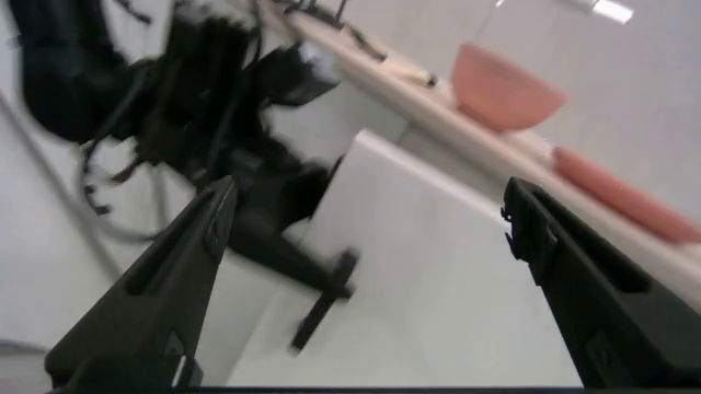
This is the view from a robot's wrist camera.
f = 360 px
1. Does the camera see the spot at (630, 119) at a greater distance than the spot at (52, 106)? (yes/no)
yes
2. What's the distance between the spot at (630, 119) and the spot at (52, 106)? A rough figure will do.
93cm
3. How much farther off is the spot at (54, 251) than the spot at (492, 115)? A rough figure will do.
46cm
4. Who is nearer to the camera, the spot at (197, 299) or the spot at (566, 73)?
the spot at (197, 299)
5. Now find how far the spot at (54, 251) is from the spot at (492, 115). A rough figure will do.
104cm
